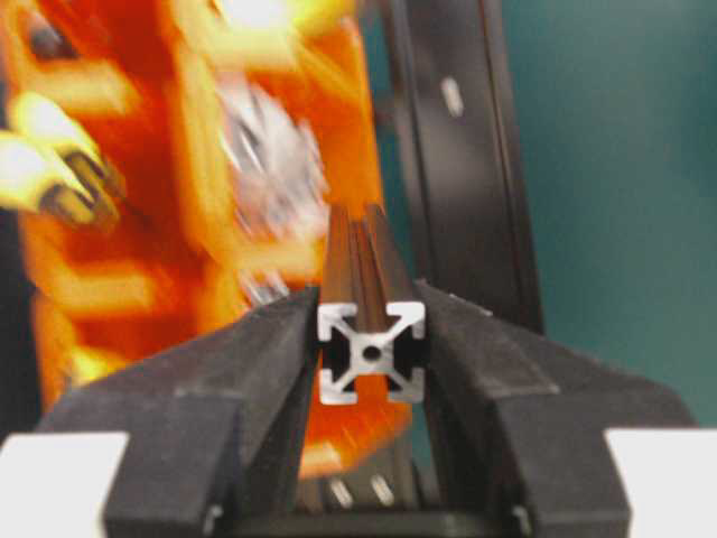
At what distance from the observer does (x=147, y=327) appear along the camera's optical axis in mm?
493

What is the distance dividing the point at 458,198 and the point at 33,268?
1.104ft

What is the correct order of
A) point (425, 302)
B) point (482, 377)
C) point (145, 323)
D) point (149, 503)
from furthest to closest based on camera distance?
1. point (145, 323)
2. point (425, 302)
3. point (482, 377)
4. point (149, 503)

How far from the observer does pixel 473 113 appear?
1.689 feet

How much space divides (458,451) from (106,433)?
6.0cm

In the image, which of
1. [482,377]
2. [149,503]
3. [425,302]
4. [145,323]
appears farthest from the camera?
[145,323]

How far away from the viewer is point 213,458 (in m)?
0.077

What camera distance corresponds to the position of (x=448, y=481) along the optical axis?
0.121 m

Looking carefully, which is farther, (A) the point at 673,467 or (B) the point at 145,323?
(B) the point at 145,323

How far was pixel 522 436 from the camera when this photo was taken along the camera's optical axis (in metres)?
0.083

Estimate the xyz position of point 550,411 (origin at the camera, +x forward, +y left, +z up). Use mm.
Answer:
(84, -23, -15)

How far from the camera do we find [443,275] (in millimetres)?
512

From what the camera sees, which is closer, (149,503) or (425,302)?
(149,503)

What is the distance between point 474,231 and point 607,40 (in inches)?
7.25

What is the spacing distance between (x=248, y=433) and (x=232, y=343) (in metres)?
0.029

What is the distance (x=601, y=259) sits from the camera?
1.761ft

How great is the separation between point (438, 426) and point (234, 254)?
27.1 cm

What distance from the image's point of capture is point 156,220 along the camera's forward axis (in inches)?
20.85

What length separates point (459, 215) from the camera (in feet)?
1.672

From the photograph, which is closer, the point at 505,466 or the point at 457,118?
the point at 505,466

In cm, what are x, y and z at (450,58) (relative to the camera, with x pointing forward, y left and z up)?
(52.0, -6.9, 15.8)

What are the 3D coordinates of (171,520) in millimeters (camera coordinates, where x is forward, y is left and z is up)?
(69, 17, -23)

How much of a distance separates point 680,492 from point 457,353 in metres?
0.039
